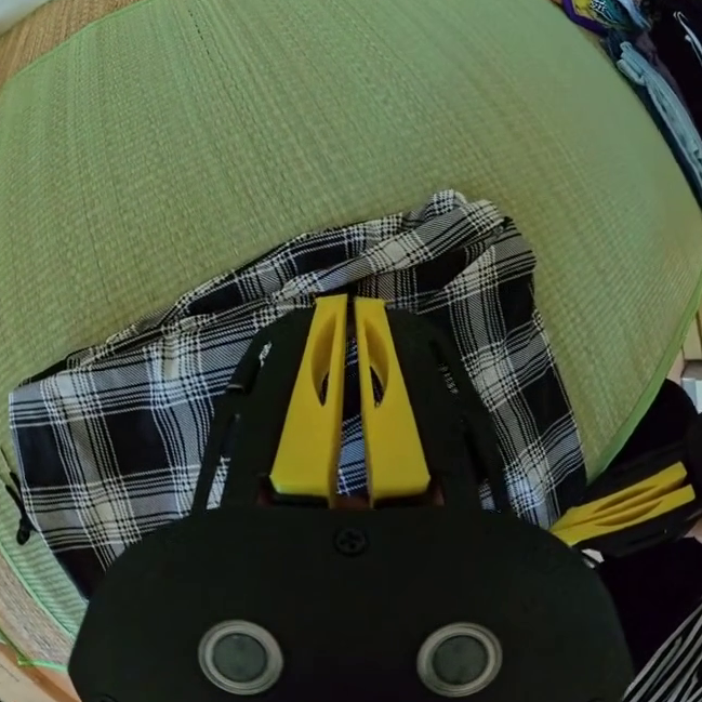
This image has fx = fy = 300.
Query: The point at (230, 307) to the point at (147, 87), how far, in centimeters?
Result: 26.3 cm
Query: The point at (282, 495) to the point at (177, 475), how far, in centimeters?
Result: 16.8 cm
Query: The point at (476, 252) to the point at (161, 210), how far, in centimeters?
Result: 25.3 cm
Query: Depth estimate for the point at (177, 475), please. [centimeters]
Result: 18.5 cm
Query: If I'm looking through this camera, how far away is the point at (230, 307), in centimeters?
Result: 20.0 cm
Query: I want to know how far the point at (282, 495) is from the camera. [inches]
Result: 2.6 in
